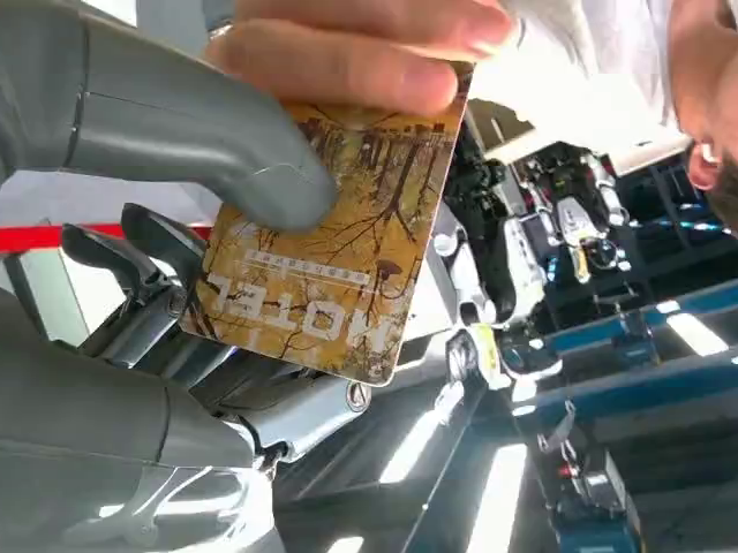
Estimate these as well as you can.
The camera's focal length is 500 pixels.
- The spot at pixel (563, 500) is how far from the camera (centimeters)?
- Its depth is about 190.9 centimeters.
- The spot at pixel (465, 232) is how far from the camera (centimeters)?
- Its depth is about 181.3 centimeters.
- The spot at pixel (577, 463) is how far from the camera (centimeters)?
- Its depth is about 190.5 centimeters.
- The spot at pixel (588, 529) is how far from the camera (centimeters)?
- Its depth is about 183.6 centimeters.
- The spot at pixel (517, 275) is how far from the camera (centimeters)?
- Its depth is about 188.7 centimeters.
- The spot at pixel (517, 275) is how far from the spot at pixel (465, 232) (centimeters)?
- My estimate is 26.6 centimeters.
